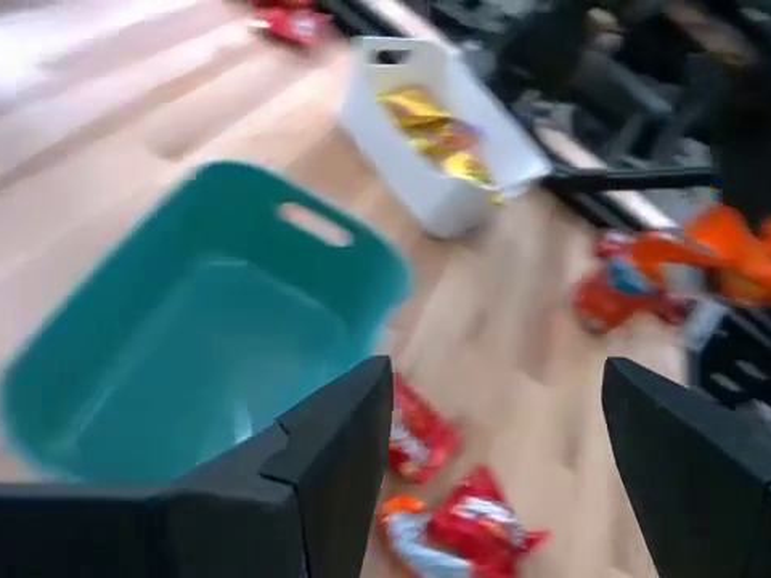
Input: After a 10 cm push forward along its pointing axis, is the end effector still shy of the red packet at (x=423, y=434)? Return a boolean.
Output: True
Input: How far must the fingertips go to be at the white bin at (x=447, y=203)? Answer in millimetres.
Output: 374 mm.
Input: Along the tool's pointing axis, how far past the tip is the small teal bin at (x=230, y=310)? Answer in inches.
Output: 9 in.
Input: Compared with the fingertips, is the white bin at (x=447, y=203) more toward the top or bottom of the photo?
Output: Top.
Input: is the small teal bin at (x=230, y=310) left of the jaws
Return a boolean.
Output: True
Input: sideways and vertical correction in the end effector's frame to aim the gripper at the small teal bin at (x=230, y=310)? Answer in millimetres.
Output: Left: 160 mm, down: 72 mm.
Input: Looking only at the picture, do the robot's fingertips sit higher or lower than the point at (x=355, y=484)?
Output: Higher.
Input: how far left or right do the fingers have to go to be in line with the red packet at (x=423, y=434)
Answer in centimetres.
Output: Left: 3 cm.
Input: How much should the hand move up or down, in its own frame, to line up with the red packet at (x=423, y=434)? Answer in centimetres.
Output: Down: 16 cm.
